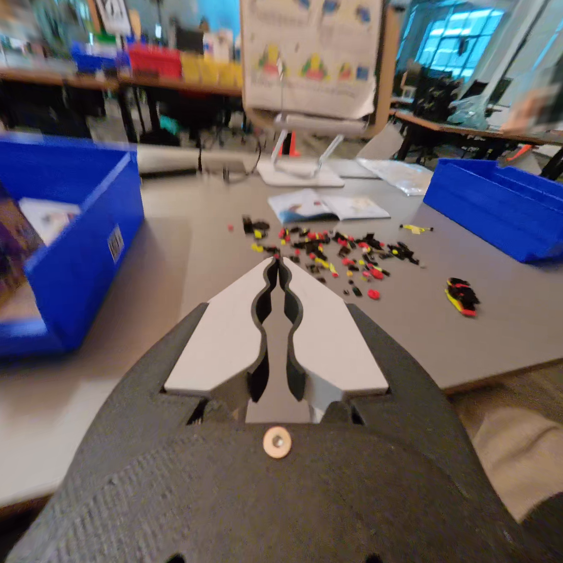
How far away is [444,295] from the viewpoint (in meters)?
0.35

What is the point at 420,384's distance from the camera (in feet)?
0.22

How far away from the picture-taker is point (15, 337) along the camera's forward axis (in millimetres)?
183

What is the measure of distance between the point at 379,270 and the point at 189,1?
5.23m

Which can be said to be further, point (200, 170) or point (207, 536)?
point (200, 170)

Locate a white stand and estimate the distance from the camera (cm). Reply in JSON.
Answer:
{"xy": [300, 175], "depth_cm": 63.4}

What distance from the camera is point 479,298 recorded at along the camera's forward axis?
355 mm

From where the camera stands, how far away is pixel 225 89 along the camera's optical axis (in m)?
1.49

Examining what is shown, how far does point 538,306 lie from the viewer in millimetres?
357

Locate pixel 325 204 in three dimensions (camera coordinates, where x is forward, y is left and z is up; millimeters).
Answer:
(488, -91, 159)

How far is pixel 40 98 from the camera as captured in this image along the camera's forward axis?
52.44 inches

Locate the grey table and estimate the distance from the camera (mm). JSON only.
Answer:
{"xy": [188, 243], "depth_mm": 368}

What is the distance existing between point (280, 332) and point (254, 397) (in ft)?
0.29

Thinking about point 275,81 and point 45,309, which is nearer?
point 45,309

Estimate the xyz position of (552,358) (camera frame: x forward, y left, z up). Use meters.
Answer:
(0.287, -0.329, -0.094)

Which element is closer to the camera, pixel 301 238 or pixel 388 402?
pixel 388 402

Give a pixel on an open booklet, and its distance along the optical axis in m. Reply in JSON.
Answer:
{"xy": [326, 207], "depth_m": 0.476}

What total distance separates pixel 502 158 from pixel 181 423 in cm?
458.5

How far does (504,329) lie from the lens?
1.030ft

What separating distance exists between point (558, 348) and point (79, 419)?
0.52 m
